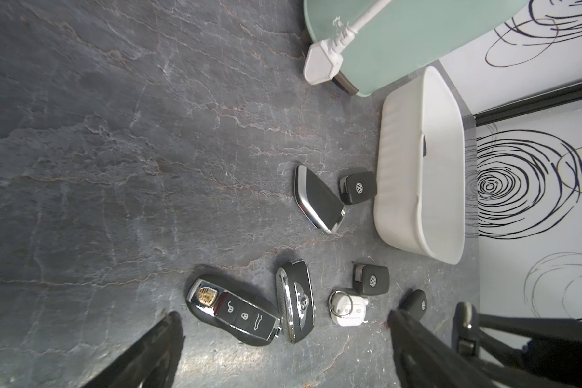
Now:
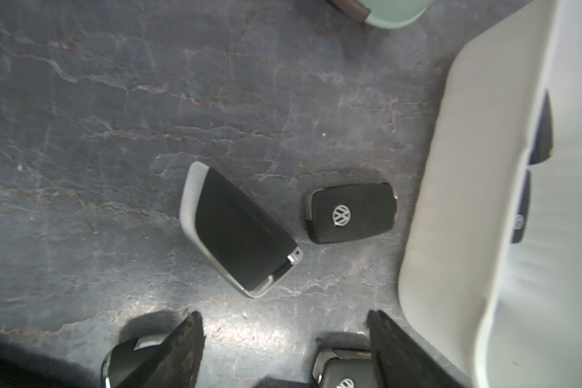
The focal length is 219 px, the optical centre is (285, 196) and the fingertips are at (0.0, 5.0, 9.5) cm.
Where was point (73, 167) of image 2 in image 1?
[247, 172]
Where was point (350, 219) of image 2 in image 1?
[362, 189]
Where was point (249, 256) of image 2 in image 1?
[327, 212]
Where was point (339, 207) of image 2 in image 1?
[358, 184]
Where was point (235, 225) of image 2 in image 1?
[321, 196]
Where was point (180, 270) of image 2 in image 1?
[294, 226]
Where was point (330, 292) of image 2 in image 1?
[354, 234]
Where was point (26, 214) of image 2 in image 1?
[230, 199]
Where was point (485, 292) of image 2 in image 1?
[417, 192]
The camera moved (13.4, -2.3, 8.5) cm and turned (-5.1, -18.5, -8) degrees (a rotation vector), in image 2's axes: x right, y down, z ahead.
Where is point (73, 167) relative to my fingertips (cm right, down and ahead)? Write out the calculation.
Match in image 1: (247, 172)
Lens distortion: small
Corrected for the turn = (247, 172) rotated by (5.1, 18.5, 8) degrees = (323, 152)
Shift in x = 323 - 73 = 250 px
Pixels from centre = 323 - 285 = 38 px
Depth = (focal length * move right - pixels from centre * move ahead) / shift = (219 * 13.4 - 38 * 8.5) / 250 = (2934.6 - 323) / 250 = 2611.6 / 250 = 10.4 cm
Right of the camera = (x - centre x) * depth / focal length = (73 - 285) * 10.4 / 219 = -10.1 cm
Down from the camera = (y - centre y) * depth / focal length = (167 - 196) * 10.4 / 219 = -1.4 cm
Offset = (right, down, depth) - fingertips = (-10.1, -1.4, 10.4) - (0.0, 5.0, 9.5) = (-10.1, -6.4, 0.9) cm
Is that point where the fingertips would close? no
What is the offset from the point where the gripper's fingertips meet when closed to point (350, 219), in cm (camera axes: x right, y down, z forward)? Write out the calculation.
Match in image 1: (362, 189)
Lens distortion: small
Corrected for the turn = (362, 189) rotated by (5.1, 18.5, 8) degrees = (458, 185)
Shift in x = 458 - 350 = 108 px
Pixels from centre = 458 - 285 = 173 px
Depth = (focal length * move right - pixels from centre * move ahead) / shift = (219 * 13.4 - 173 * 8.5) / 108 = (2934.6 - 1470.5) / 108 = 1464.1 / 108 = 13.6 cm
Right of the camera = (x - centre x) * depth / focal length = (350 - 285) * 13.6 / 219 = 4.0 cm
Down from the camera = (y - centre y) * depth / focal length = (219 - 196) * 13.6 / 219 = 1.4 cm
Offset = (right, down, depth) - fingertips = (4.0, 1.4, 13.6) - (0.0, 5.0, 9.5) = (4.0, -3.6, 4.1) cm
Is that point where the fingertips would close? no
